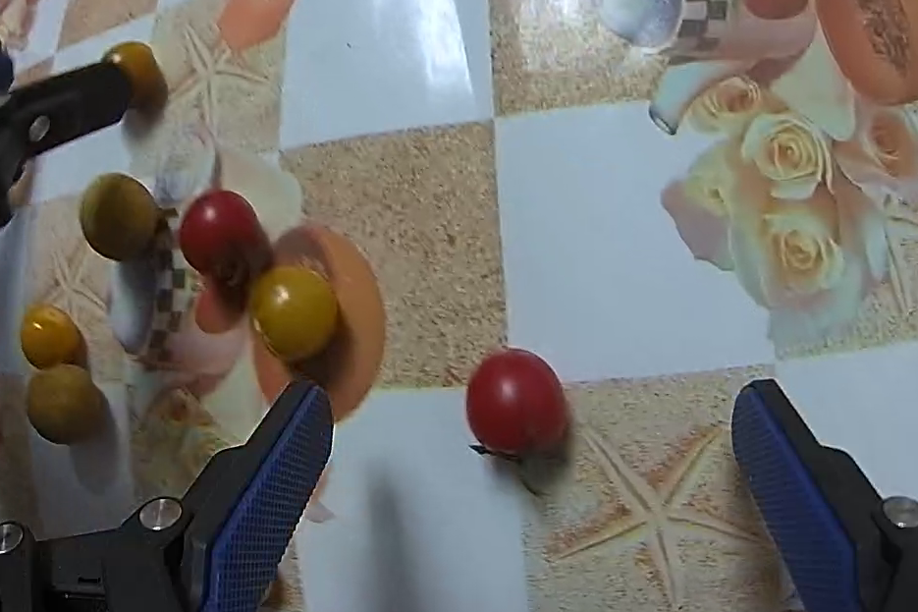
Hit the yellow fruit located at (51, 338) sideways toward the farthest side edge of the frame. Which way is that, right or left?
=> right
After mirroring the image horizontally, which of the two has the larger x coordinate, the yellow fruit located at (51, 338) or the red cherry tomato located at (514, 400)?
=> the yellow fruit
